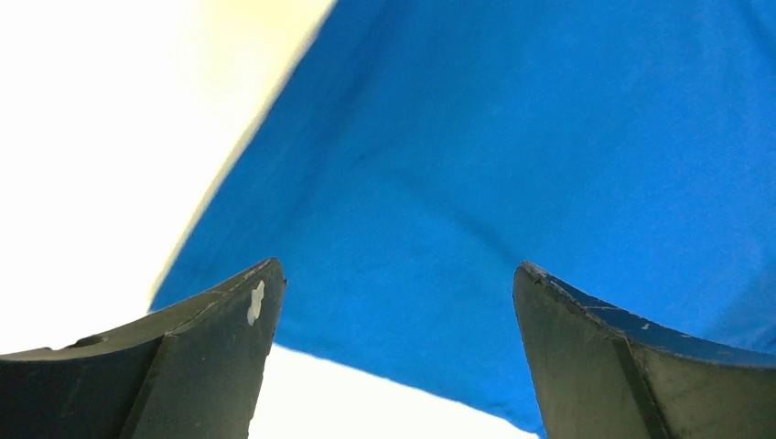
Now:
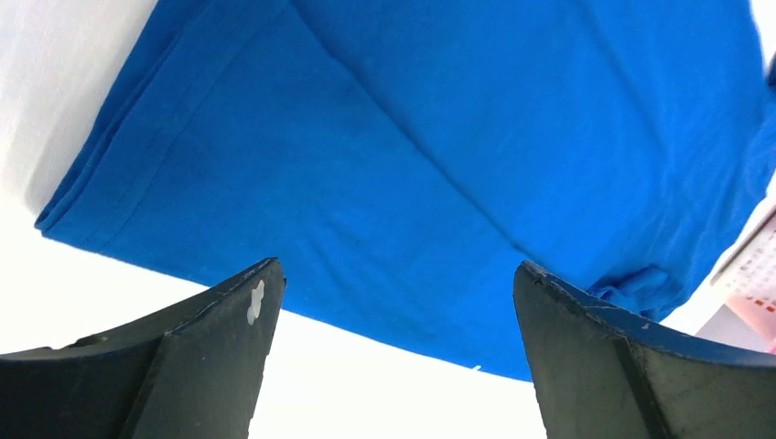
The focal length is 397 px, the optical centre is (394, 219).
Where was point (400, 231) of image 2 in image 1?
[459, 237]
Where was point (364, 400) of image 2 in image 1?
[417, 409]
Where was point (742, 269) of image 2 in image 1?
out of view
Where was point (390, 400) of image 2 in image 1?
[442, 415]
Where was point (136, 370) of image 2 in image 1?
on the gripper
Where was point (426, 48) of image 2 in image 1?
[488, 73]
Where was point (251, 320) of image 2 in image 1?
on the gripper
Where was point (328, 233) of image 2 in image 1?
[396, 230]
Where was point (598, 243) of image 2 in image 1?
[665, 278]
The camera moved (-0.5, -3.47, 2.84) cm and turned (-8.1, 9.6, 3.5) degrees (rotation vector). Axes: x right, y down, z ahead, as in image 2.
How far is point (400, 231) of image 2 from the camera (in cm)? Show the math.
In image 1: (459, 237)
Lens distortion: small
Corrected for the turn = (459, 237) rotated by (8.1, -9.6, -3.5) degrees = (391, 179)
Parallax in y = 179 - 231 = -52 px
Pixels from centre = 179 - 219 = -40 px
Depth = (focal length · move down - pixels from centre · move ahead) / parallax = (397 · (-3.47) - (-40) · 2.84) / (-52) = (-1377.59 - (-113.6)) / (-52) = -1263.99 / (-52) = 24.3 cm
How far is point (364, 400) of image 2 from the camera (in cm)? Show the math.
In image 1: (417, 409)
Lens distortion: small
Corrected for the turn = (417, 409) rotated by (8.1, -9.6, -3.5) degrees = (360, 345)
Parallax in y = 345 - 400 = -55 px
Pixels from centre = 345 - 219 = 126 px
Depth = (focal length · move down - pixels from centre · move ahead) / parallax = (397 · (-3.47) - 126 · 2.84) / (-55) = (-1377.59 - 357.84) / (-55) = -1735.43 / (-55) = 31.6 cm
